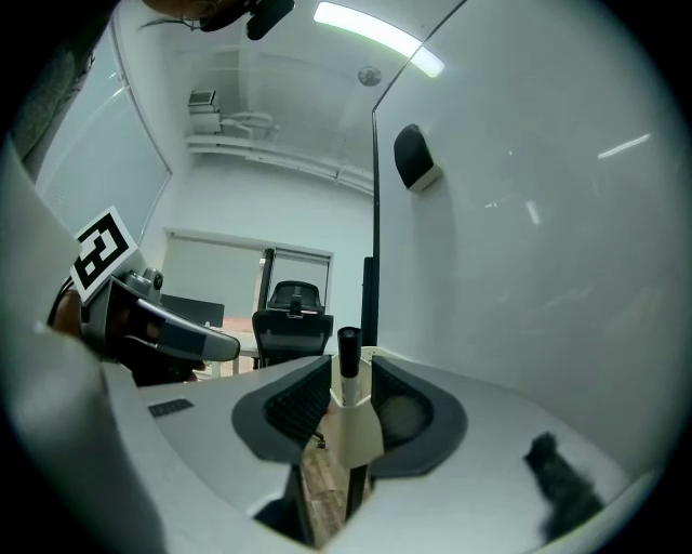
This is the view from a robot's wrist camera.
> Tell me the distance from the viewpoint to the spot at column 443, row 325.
About 15.6 cm
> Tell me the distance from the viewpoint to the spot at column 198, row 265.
About 151.4 cm
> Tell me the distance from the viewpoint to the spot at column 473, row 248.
About 13.5 cm
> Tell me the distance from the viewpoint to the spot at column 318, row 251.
About 201.3 cm
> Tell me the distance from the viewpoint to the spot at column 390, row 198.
About 28.2 cm
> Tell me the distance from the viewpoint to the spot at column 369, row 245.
About 227.7 cm
